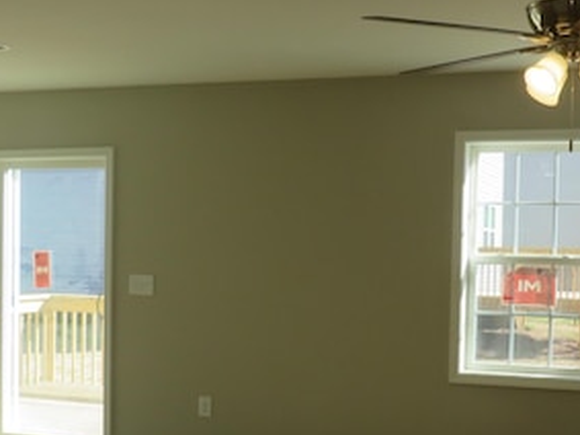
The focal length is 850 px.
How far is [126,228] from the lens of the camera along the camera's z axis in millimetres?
5756

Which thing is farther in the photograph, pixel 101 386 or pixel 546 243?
pixel 101 386

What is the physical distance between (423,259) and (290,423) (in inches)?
52.2

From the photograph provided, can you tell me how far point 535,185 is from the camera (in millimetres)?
4852

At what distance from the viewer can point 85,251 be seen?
236 inches

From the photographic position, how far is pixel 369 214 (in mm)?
5100

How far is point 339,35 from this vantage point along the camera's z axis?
4.17 metres

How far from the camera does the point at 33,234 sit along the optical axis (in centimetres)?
618

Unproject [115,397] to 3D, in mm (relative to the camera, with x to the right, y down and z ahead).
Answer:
(-1148, 1197, 5739)

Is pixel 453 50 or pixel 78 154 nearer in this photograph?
pixel 453 50

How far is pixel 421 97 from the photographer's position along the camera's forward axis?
5.01 m

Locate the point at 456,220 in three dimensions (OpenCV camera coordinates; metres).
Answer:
(0.97, 0.02, 4.90)

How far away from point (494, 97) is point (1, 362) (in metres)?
3.84

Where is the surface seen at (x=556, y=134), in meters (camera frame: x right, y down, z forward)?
(1.50, -0.47, 4.72)

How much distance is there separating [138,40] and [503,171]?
2.14 meters

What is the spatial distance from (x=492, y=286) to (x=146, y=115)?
2494 millimetres

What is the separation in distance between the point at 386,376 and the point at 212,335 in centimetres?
118

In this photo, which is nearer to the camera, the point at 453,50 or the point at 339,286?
the point at 453,50

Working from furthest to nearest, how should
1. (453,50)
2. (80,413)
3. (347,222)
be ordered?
(80,413)
(347,222)
(453,50)

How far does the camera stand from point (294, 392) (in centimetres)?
524

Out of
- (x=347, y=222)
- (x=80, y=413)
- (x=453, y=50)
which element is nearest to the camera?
(x=453, y=50)

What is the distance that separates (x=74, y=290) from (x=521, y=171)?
3.15 m

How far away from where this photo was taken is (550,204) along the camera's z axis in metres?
4.81
